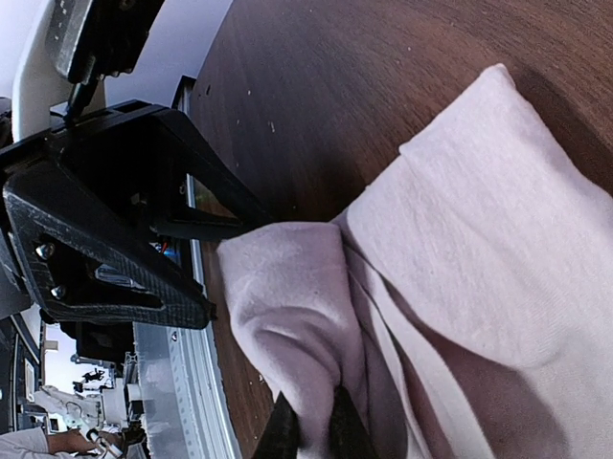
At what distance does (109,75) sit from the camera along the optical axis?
0.344 feet

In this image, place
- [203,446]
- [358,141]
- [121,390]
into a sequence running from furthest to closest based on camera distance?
[121,390] > [203,446] > [358,141]

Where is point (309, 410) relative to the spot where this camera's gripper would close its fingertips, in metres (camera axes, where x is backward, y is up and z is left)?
(0.016, 0.007, 0.002)

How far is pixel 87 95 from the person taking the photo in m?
0.108

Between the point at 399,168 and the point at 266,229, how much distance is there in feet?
0.154

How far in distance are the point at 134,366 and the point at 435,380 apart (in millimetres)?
745

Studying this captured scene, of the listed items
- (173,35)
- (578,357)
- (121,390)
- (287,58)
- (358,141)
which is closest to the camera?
(578,357)

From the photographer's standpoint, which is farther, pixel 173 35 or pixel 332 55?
pixel 173 35

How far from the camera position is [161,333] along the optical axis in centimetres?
36.7

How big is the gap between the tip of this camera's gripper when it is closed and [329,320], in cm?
2.7

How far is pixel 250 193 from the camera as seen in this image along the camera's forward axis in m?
0.137

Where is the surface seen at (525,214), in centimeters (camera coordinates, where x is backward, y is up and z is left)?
(-6.0, 0.3, -4.6)

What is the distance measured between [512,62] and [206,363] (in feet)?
0.822

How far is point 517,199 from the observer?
62 mm

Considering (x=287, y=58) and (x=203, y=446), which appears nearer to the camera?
(x=287, y=58)

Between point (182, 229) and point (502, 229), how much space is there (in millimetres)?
141

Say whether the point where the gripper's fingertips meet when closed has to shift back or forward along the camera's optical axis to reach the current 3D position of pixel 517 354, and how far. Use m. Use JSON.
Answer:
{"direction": "back", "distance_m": 0.033}

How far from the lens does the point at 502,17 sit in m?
0.068

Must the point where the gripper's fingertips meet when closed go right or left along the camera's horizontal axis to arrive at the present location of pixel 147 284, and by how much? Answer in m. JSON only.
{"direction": "left", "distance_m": 0.054}

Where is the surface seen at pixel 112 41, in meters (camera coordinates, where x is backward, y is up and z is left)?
(-0.091, 0.068, 0.073)

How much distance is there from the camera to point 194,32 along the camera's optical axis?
358 mm

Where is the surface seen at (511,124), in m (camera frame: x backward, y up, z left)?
(-0.063, 0.024, -0.046)

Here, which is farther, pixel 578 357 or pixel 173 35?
pixel 173 35

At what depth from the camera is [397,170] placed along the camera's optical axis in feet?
0.305

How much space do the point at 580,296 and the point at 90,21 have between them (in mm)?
151

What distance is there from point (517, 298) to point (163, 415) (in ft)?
1.504

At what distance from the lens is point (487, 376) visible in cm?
6.4
